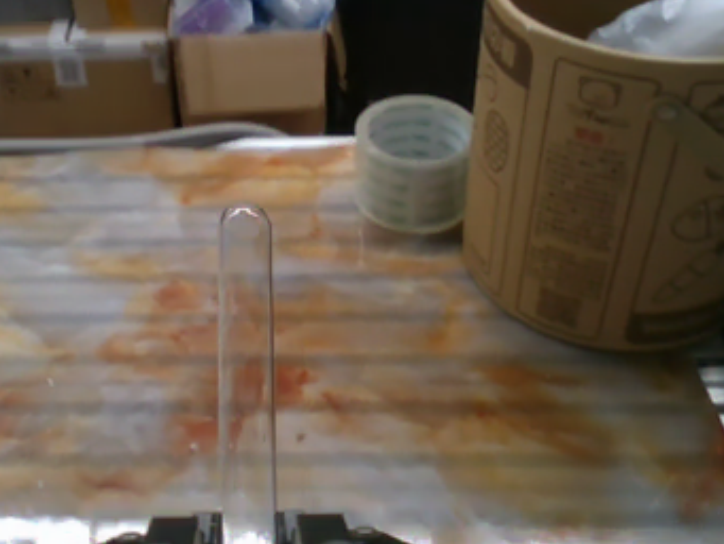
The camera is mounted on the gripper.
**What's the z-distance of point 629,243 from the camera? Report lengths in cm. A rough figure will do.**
Around 59 centimeters.

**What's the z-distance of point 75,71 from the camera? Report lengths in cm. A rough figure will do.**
Around 201 centimeters.

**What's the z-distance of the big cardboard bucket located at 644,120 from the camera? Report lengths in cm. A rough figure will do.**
Around 53 centimeters.

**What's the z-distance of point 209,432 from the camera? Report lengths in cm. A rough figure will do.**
Around 59 centimeters.

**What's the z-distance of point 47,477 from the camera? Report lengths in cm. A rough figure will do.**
Around 56 centimeters.

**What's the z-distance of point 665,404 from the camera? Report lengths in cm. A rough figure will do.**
Around 63 centimeters.

